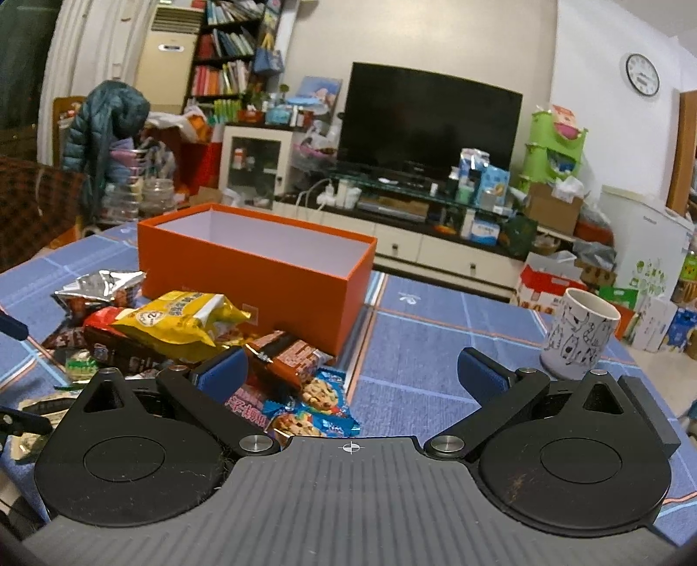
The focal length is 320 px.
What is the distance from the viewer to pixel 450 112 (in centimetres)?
158.5

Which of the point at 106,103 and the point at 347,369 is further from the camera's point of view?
the point at 106,103

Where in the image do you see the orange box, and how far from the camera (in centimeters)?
[257, 270], 31.2 centimeters

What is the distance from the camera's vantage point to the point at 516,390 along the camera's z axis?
75 mm

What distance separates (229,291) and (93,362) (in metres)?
0.17

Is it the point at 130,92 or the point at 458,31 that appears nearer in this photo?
the point at 130,92

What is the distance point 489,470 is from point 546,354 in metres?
0.42

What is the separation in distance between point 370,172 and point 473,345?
4.895ft

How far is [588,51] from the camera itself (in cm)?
138.5

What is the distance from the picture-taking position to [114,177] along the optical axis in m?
1.17

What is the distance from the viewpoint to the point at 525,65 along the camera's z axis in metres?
1.63

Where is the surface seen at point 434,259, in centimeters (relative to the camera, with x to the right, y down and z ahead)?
(39.1, -6.8, 156.3)

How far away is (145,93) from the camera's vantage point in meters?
1.75

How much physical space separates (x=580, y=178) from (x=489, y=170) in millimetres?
800

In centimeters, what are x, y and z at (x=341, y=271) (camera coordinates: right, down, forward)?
(-1.8, -0.2, 46.6)

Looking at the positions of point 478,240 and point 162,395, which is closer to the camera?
point 162,395

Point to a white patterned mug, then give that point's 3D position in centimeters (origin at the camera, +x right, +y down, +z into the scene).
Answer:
[576,333], at (28.0, 7.6, 33.5)

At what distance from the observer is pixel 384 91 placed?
165.3 centimetres

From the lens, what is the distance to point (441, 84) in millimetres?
1547

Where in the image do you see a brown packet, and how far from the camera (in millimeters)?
(287, 355), 265 millimeters

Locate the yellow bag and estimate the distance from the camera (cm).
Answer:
(183,321), 21.0 cm
